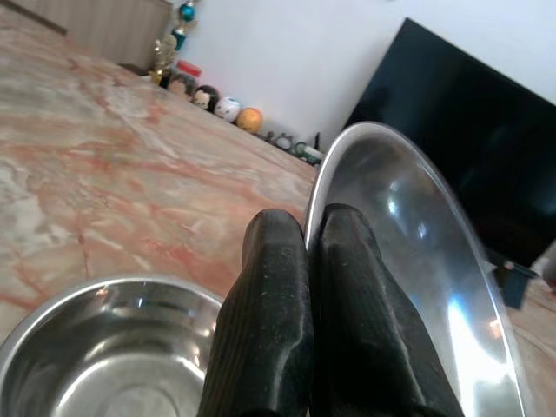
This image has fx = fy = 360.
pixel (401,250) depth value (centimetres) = 19.6
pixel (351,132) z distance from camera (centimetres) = 13.3
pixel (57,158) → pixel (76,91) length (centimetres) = 25.9
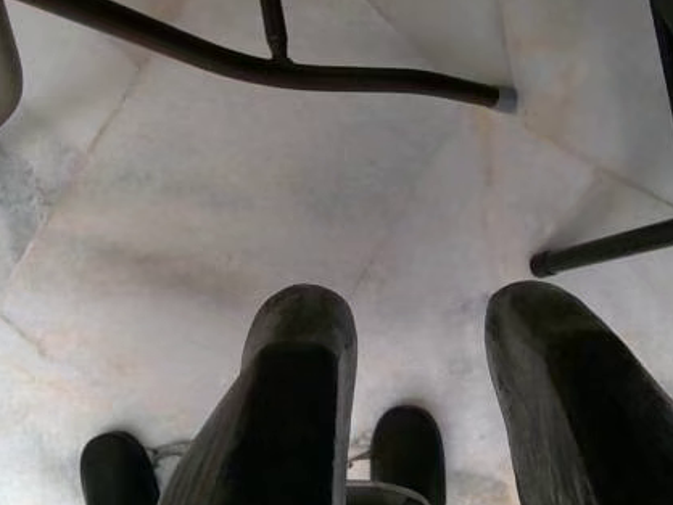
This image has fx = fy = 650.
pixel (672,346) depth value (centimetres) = 61.7
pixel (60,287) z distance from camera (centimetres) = 72.1
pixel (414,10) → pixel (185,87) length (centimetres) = 25.5
